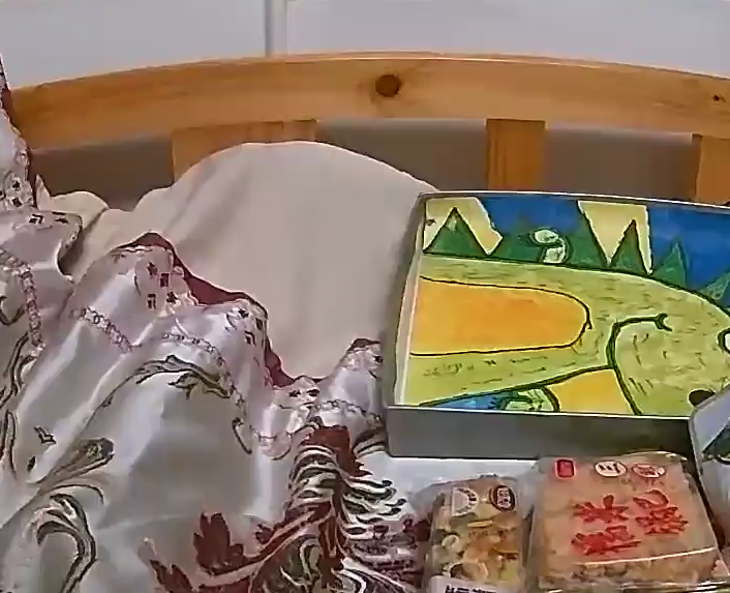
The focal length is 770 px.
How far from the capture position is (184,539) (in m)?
0.29

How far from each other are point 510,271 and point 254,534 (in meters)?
0.29

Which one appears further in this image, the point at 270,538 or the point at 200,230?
the point at 200,230

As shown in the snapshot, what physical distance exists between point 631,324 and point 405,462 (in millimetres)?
193

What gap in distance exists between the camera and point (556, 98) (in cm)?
61.7

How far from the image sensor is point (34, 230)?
47.0cm

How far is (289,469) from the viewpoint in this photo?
0.39m

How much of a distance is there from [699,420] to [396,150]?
0.37 m

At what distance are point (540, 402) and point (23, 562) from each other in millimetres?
291

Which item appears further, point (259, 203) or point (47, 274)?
point (259, 203)

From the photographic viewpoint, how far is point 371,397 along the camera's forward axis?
433mm

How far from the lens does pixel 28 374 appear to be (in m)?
0.38

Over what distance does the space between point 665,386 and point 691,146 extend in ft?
1.02

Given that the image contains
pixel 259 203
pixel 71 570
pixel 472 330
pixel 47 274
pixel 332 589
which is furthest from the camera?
pixel 259 203

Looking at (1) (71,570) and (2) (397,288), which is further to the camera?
(2) (397,288)

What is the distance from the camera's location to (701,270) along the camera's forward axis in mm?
537

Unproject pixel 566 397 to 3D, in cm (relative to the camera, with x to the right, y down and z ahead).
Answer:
(11.5, 5.6, 42.8)

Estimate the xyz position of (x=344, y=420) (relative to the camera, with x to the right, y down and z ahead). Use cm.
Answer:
(-1.1, 6.6, 40.6)

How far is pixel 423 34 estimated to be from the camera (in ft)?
2.18

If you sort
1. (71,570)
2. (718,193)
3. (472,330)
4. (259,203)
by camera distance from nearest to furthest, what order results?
(71,570), (472,330), (259,203), (718,193)

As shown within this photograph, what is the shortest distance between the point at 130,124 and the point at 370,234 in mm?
230

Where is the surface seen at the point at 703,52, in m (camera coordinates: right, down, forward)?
(0.315, -0.253, 0.669)

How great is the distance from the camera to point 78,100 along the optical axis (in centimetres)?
60.8
